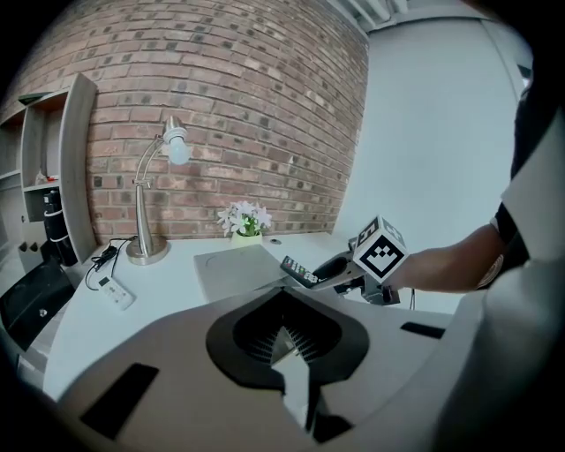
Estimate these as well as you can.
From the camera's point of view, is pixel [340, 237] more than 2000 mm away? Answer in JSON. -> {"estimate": false}
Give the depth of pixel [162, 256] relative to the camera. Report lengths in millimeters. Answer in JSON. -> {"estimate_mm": 355}
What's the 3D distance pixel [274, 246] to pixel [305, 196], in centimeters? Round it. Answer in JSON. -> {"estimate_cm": 34}
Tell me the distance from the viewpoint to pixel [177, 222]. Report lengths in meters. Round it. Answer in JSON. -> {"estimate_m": 0.45}
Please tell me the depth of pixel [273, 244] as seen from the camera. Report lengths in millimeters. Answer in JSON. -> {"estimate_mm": 632}
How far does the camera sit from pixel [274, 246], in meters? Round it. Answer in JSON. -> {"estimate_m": 0.61}
